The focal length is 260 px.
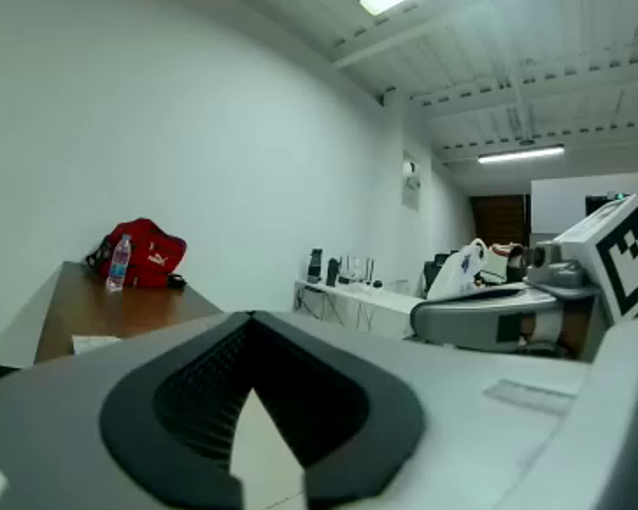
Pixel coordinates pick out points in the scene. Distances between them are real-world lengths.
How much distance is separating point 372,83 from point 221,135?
213.3cm

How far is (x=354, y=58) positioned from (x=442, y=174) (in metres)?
3.10

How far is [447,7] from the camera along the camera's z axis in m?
1.39

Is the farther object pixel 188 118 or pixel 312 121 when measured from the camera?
pixel 312 121

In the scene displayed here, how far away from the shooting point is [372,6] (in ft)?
3.98

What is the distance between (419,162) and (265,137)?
2206mm

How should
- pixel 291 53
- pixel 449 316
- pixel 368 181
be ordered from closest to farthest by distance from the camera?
pixel 449 316
pixel 291 53
pixel 368 181

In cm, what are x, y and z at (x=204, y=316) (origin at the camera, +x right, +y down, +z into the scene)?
(-38.6, 22.9, 87.9)

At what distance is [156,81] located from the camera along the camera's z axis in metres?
1.01

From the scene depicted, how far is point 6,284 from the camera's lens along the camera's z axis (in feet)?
2.25

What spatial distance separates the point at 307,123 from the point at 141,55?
4.303 ft

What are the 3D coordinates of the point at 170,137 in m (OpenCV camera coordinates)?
(-0.771, -0.610, 1.150)

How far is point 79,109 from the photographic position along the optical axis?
30.22 inches

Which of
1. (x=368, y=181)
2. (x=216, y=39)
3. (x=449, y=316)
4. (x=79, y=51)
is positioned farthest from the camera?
(x=368, y=181)

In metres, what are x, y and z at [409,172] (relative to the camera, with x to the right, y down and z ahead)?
(1.027, -0.865, 2.895)

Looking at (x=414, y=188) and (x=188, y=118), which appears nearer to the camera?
(x=188, y=118)

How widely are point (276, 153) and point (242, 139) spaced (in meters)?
0.29

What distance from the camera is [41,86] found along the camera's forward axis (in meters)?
0.59

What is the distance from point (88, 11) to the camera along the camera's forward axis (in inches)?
24.50

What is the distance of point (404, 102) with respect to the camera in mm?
2757

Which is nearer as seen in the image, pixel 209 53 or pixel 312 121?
pixel 209 53

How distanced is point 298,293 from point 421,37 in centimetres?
242.8

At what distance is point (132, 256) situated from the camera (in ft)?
3.08
